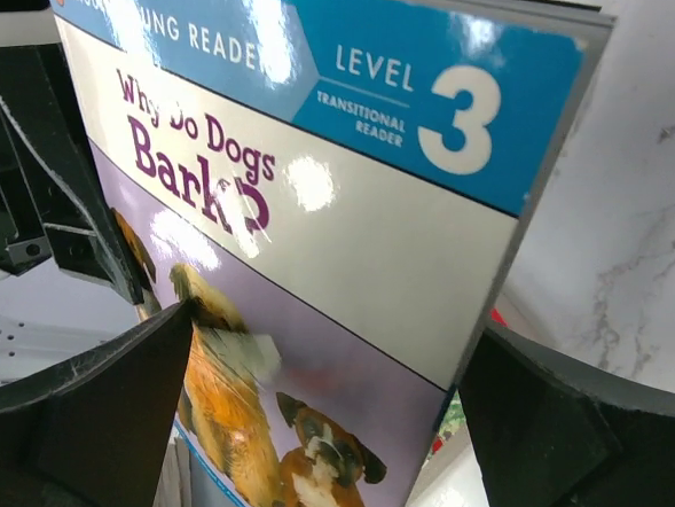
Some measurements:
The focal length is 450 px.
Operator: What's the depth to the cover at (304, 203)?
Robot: roughly 3.5in
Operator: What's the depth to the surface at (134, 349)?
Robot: roughly 4.0in
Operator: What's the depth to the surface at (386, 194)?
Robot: roughly 2.9in
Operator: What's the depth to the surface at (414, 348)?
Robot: roughly 3.4in
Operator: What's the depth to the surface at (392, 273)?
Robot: roughly 3.2in
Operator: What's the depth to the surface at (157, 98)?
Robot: roughly 4.2in
